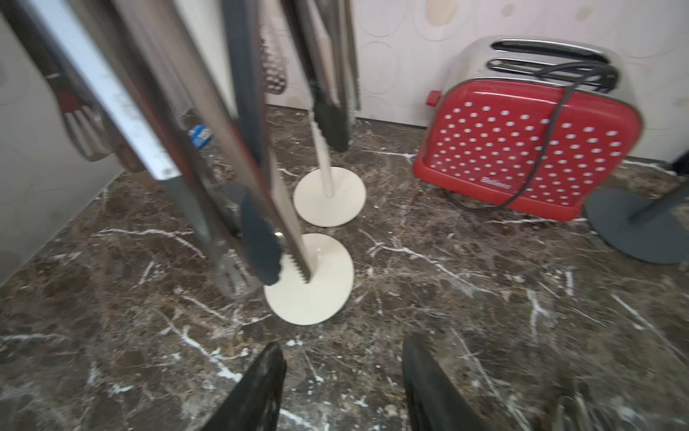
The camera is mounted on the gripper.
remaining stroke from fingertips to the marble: 16 cm.
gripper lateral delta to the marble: Left: 30 cm.
